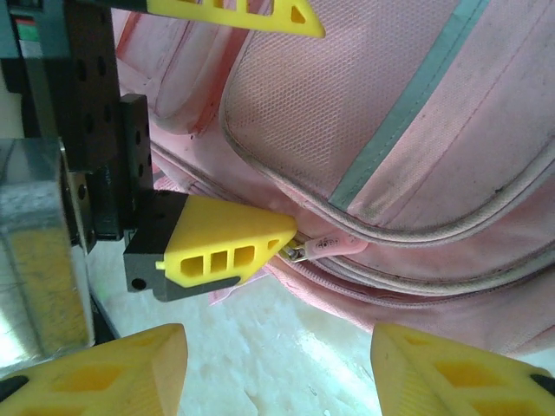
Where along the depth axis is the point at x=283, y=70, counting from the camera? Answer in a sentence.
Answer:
In camera coordinates, the point at x=283, y=70 has a depth of 17.1 cm.
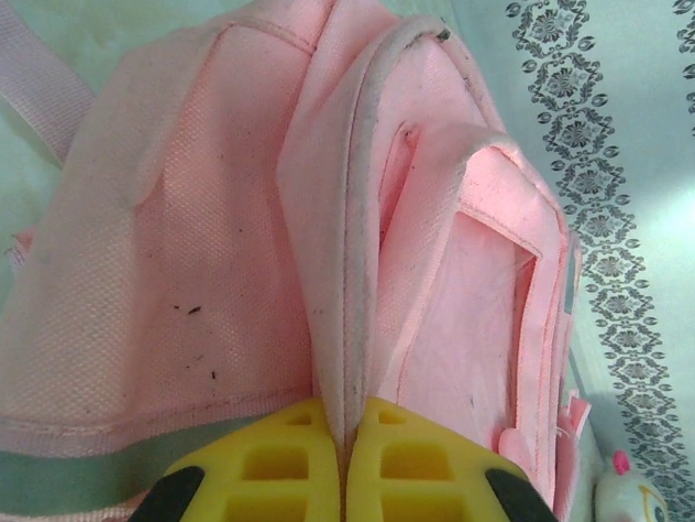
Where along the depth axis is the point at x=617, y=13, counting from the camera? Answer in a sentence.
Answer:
In camera coordinates, the point at x=617, y=13 has a depth of 41.3 cm.
